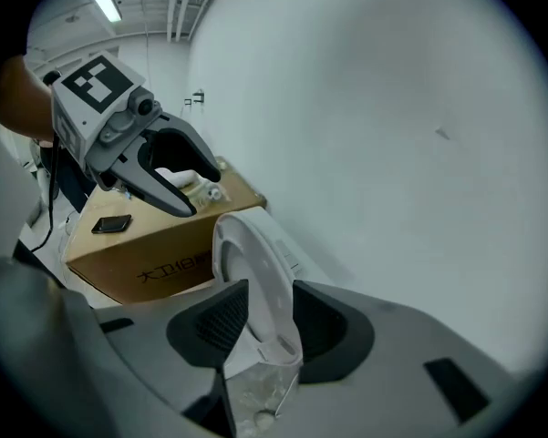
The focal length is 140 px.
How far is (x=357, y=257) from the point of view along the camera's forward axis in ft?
1.00

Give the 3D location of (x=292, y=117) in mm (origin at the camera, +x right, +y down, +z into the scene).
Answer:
(55, -297, 349)

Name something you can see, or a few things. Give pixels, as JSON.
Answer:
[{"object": "seat", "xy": [249, 261]}]

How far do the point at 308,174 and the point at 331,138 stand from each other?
0.368 feet

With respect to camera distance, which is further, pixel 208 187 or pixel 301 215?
pixel 208 187

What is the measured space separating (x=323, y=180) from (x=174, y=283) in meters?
0.79

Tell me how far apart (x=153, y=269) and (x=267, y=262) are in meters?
0.56

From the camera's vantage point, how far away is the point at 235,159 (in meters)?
0.72

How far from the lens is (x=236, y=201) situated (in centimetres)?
53.9

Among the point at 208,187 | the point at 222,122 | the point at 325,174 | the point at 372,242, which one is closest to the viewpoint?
the point at 372,242

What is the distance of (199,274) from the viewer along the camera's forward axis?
62.9 centimetres

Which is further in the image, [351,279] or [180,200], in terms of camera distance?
[351,279]

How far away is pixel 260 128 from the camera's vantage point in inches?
18.90

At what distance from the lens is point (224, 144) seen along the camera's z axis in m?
0.80

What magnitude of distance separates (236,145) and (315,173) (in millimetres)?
529

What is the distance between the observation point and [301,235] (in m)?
0.45

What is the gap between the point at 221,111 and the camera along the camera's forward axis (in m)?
0.75

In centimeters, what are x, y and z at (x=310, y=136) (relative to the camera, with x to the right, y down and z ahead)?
(9.6, -21.7, 32.3)
